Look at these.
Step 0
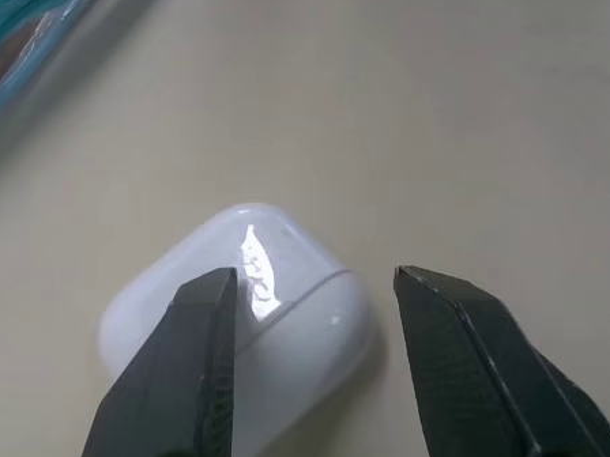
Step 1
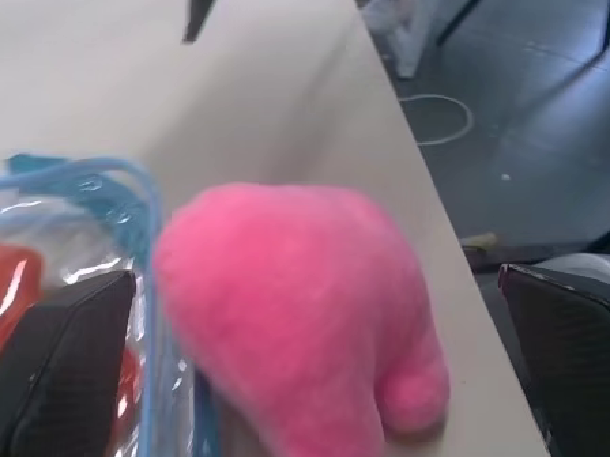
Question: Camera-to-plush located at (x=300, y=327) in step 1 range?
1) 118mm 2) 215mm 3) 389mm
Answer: 1)

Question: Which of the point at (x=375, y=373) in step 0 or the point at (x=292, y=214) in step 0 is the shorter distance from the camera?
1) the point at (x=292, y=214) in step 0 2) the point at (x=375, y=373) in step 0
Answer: 2)

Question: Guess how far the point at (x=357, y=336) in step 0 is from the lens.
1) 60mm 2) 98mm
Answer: 2)

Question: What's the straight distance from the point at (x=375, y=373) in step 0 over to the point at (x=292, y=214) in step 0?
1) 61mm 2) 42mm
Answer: 2)

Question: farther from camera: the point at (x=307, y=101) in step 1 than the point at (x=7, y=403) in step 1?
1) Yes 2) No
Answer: 1)

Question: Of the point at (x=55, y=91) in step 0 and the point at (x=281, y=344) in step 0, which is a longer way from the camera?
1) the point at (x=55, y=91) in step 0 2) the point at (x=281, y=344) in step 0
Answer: 1)

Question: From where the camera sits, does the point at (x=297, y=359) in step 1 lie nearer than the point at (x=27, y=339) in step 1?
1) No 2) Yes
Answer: 1)

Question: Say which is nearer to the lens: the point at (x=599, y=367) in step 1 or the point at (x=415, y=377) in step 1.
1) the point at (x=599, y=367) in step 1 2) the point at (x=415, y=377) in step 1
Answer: 1)

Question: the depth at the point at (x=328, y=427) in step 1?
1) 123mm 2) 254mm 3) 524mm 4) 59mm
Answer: 1)

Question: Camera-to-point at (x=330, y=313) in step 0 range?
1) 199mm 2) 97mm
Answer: 2)

